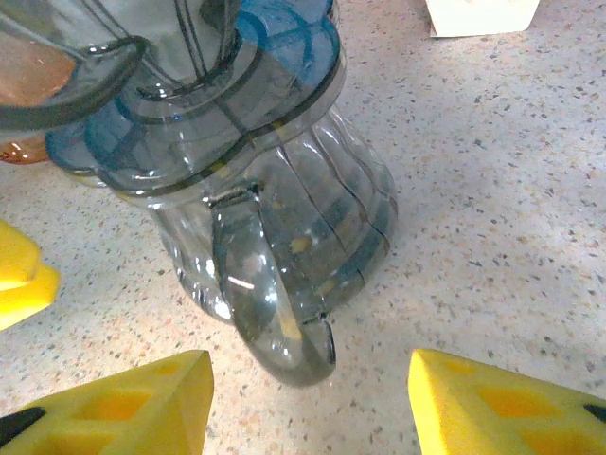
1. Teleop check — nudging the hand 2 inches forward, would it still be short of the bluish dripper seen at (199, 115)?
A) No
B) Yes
A) No
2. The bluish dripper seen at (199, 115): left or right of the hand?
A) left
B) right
A) left
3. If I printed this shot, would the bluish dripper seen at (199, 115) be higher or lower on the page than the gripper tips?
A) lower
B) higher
B) higher
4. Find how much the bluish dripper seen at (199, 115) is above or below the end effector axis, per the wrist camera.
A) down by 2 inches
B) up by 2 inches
B) up by 2 inches
